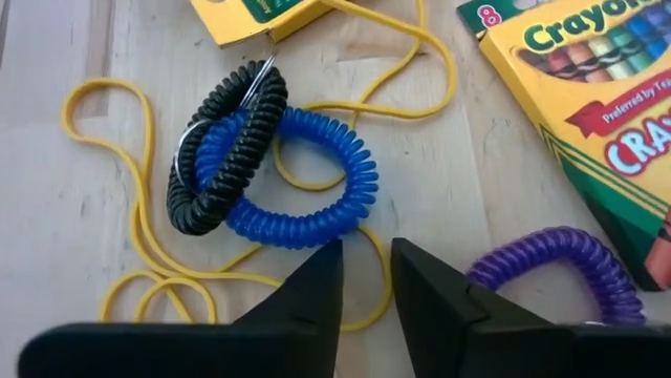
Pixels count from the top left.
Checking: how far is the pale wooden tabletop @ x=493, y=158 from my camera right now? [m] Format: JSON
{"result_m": 0.116}
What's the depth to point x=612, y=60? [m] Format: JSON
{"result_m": 0.110}
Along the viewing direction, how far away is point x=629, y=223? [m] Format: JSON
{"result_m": 0.100}
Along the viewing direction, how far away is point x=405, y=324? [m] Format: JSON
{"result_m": 0.092}
